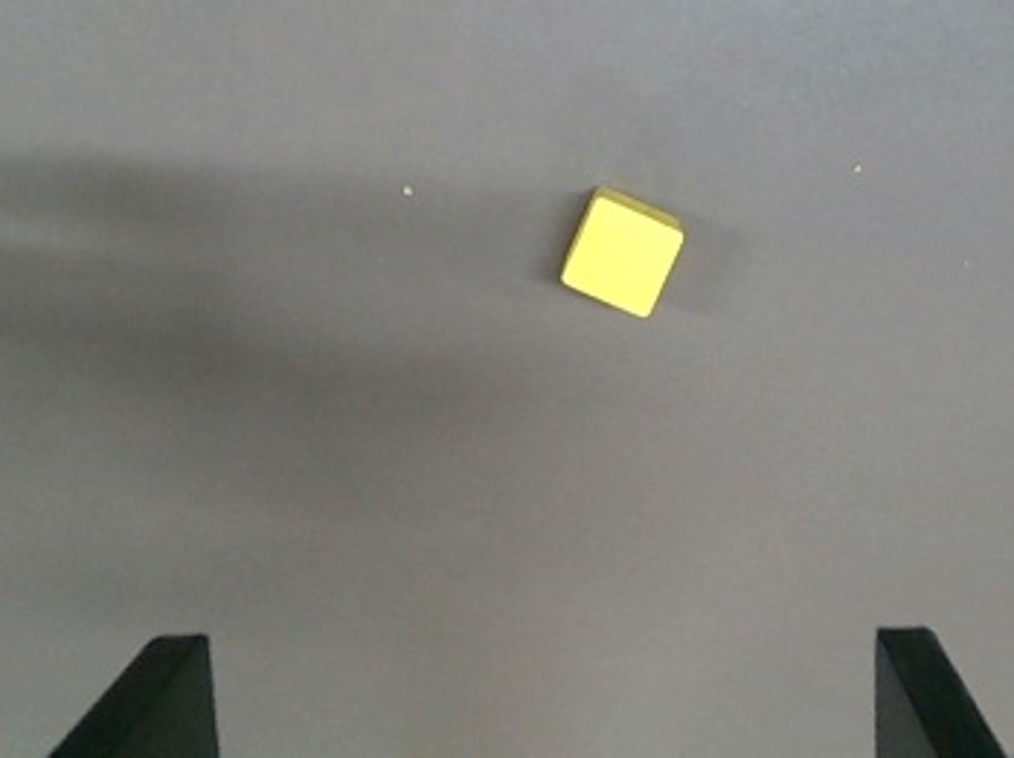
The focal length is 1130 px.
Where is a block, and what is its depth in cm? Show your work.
Pixel: (626, 254)
Edge pixels: (600, 304), (643, 202)
Size in the image = sqrt((643 - 600)^2 + (304 - 202)^2) = 111 px
True size: about 5.6 cm
Depth = focal length * true size / size in the image = 1130 * 5.6 / 111 = 57.0 cm
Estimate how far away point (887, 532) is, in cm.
65.0
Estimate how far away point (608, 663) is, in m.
0.668
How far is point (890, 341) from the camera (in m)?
0.629
